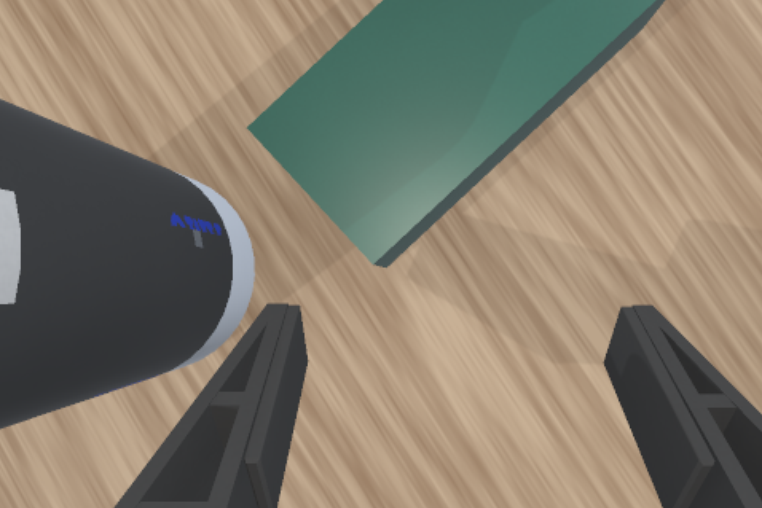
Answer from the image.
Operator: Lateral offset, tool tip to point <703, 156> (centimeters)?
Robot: 6.6 centimeters right
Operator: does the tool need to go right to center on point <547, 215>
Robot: Yes
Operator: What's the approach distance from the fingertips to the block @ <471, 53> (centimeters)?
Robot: 4.1 centimeters
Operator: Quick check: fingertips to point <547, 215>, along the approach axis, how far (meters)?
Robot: 0.043 meters
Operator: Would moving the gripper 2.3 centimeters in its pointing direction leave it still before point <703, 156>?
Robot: Yes
